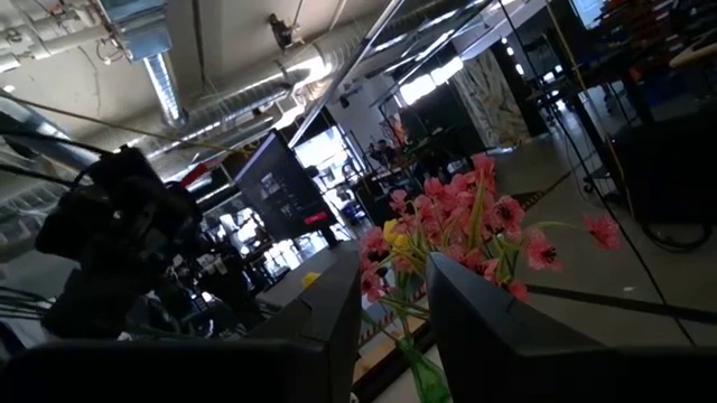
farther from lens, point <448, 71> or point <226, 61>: point <448, 71>
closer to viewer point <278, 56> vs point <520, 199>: point <520, 199>
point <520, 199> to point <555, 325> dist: 13.1 ft
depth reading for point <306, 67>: 16.3 ft
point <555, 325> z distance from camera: 0.2 ft
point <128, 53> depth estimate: 8.5 ft
